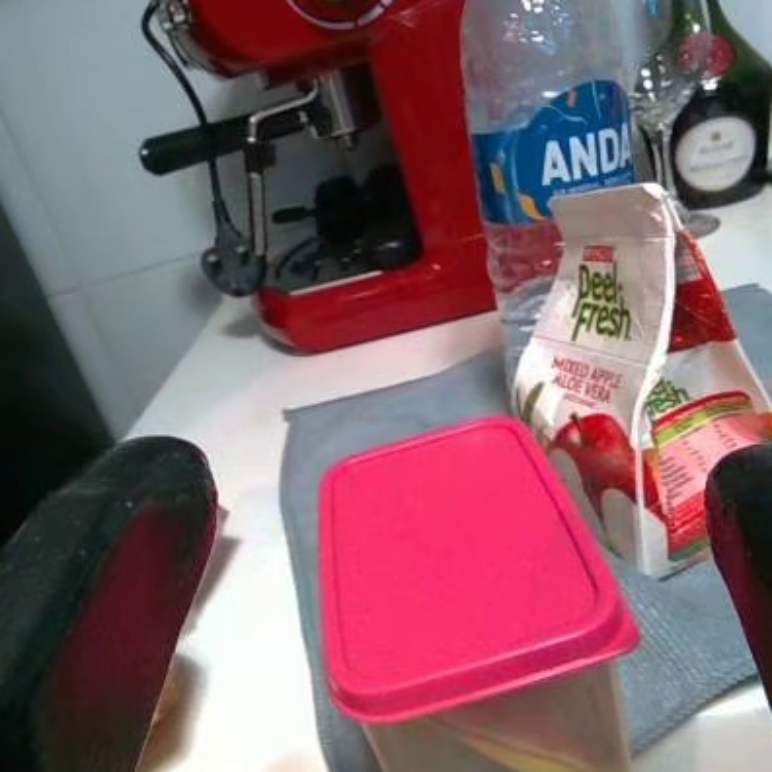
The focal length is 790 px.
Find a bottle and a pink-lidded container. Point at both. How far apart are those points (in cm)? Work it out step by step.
Bottle: pixel (546, 104), depth: about 28.0 cm
Pink-lidded container: pixel (478, 620), depth: about 16.8 cm
Gap across the image: about 15.6 cm
Depth gap = 28.0 - 16.8 = 11.2 cm
Total distance = sqrt(gap across the image^2 + depth gap^2) = sqrt(15.6^2 + 11.2^2) = 19.2 cm
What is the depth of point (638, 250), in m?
0.234
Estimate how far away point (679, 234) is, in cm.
22.4
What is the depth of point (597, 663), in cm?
15.7
